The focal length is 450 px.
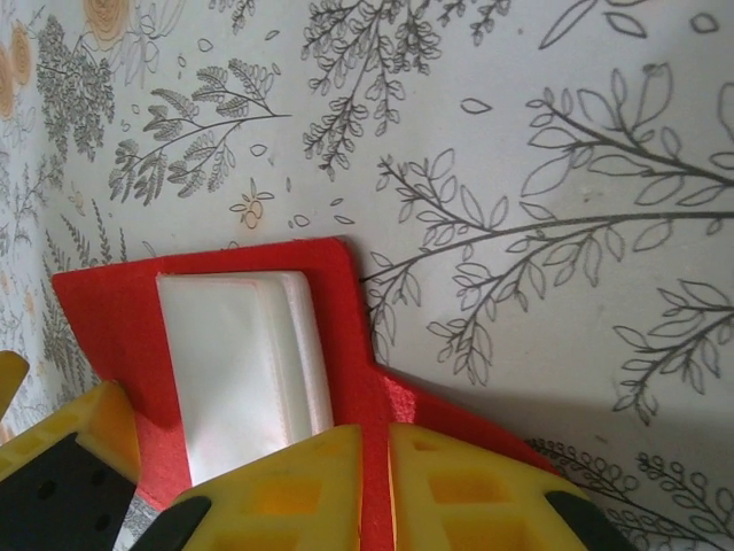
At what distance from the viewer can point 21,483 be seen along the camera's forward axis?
0.138 m

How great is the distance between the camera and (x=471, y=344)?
85 mm

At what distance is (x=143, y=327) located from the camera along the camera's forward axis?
0.169m

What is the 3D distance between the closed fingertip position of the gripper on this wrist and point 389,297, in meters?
0.031

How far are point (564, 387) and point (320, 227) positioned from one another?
0.203 ft

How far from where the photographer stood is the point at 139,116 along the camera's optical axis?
15.5 cm

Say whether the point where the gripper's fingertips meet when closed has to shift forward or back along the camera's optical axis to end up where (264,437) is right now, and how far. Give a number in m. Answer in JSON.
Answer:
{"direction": "forward", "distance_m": 0.025}

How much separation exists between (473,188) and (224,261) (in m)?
0.080

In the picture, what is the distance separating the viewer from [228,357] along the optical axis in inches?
4.85

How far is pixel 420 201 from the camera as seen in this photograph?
0.087 meters

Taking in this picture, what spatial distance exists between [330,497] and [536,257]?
49mm

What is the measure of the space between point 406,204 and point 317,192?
25 millimetres

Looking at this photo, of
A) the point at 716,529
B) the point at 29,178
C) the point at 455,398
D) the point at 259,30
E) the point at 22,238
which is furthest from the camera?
the point at 22,238

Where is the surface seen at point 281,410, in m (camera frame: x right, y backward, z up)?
(-0.022, -0.110, -0.033)

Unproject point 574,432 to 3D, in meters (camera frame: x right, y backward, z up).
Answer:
(0.034, -0.075, -0.026)

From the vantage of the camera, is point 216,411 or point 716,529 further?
point 216,411

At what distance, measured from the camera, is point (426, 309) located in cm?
9.0

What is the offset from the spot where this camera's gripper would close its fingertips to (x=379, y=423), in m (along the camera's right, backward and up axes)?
(0.001, -0.008, 0.002)

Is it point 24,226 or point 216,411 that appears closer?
point 216,411

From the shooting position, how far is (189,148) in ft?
0.449

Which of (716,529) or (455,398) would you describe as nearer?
(716,529)

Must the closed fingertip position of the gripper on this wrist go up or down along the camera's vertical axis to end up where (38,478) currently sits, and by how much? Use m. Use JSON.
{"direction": "down", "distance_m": 0.030}

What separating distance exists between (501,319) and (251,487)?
0.162ft

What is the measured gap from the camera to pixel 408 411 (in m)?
0.095

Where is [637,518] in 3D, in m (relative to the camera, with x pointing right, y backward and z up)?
(0.042, -0.070, -0.039)

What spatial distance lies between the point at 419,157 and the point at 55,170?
0.690 feet

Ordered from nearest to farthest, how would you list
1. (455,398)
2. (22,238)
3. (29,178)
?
(455,398) < (29,178) < (22,238)
